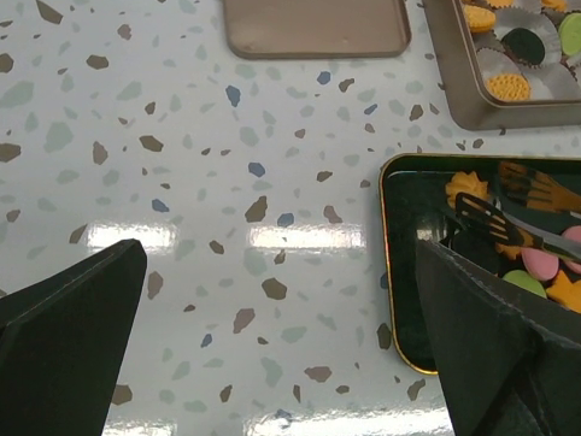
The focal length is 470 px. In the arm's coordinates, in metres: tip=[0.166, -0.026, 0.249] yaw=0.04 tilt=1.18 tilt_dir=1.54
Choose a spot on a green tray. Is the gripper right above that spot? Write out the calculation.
Green tray: pixel (412, 180)
Going straight down, the gripper lands at: (242, 301)
Gap right in the picture ~ 0.150 m
Gap up in the picture ~ 0.109 m
Picture right, in the arm's axes = (cos(yaw), sin(yaw)) = (cos(0.04), sin(0.04)) = (0.999, 0.040)
Picture up, in the arm's axes = (-sin(yaw), cos(yaw)) = (-0.040, 0.999)
Move = gap right * picture right + gap up * picture up = 0.150 * (0.999, 0.040) + 0.109 * (-0.040, 0.999) = (0.145, 0.115) m
Goal = tip + move = (0.166, -0.026) + (0.145, 0.115) = (0.311, 0.089) m
Length of the move = sqrt(0.145**2 + 0.115**2) = 0.185 m
Lined up (within 0.02 m)? 0.185 >= 0.02, so no
